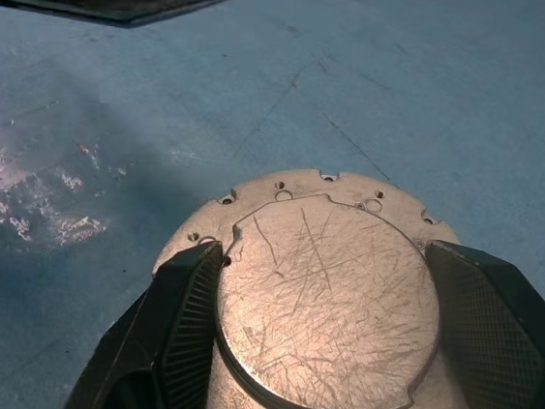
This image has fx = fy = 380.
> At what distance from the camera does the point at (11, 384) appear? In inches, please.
I'd say 4.7 in.
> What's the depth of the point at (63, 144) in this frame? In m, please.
It's roughly 0.179 m from the lens.
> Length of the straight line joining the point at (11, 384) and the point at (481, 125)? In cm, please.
It comes to 23.7 cm.
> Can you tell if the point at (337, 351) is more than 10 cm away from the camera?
no
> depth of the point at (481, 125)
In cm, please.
It's 20.6 cm away.
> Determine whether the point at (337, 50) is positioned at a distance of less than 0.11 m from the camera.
no
